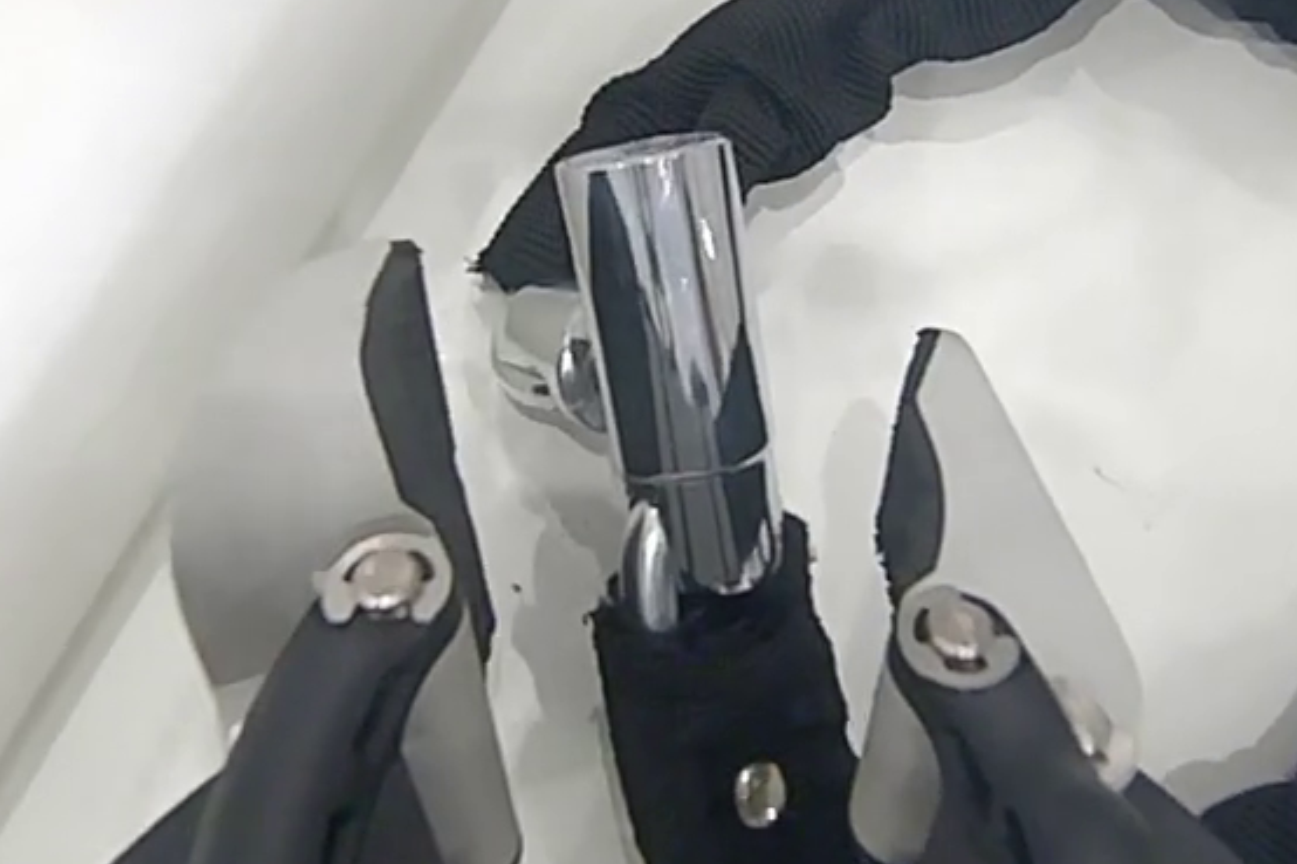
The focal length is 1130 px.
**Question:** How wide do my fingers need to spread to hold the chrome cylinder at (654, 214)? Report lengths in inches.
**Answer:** approx. 0.7 inches

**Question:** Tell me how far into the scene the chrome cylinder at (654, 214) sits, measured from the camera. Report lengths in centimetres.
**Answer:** approx. 11.8 centimetres

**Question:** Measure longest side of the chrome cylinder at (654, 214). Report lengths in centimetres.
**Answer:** approx. 4.8 centimetres

